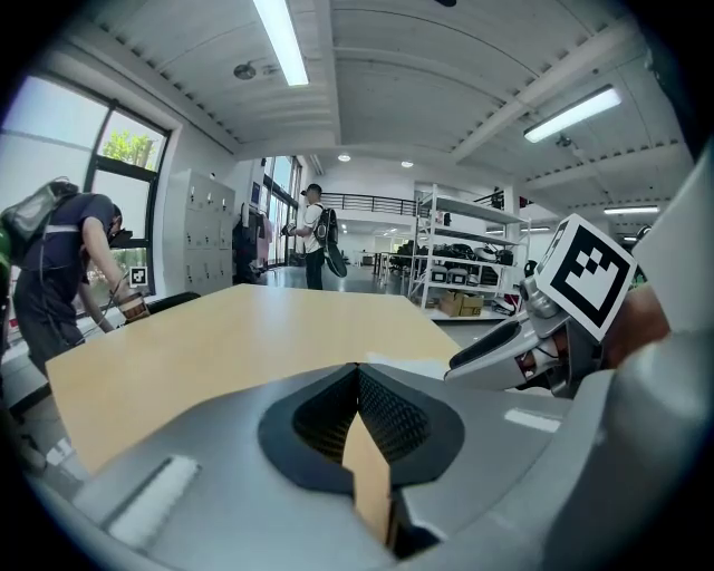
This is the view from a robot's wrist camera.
which is nearer, the point at (241, 267) or the point at (426, 147)

point at (426, 147)

Estimate, in the real 3D scene, the distance from the point at (241, 267) to the point at (501, 302). Report lengths in feet.

15.2

Distance of the point at (501, 302) from the lens in feet?

7.7

Report the depth value at the point at (444, 218). Report lengths in feet.

6.5

